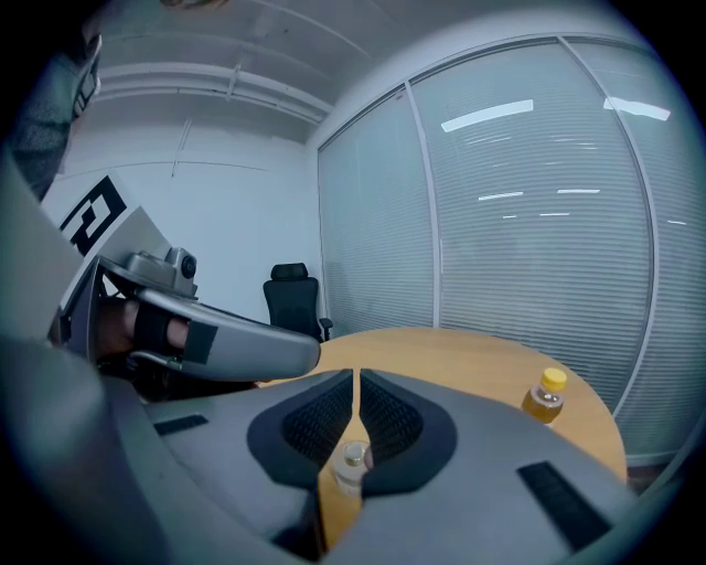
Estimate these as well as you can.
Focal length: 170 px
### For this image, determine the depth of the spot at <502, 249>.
583 mm

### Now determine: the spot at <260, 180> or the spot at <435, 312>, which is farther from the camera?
the spot at <260, 180>

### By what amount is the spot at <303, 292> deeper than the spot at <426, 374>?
1070 mm

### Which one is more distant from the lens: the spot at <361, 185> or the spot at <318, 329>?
the spot at <318, 329>

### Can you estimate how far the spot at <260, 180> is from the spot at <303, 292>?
1200 mm

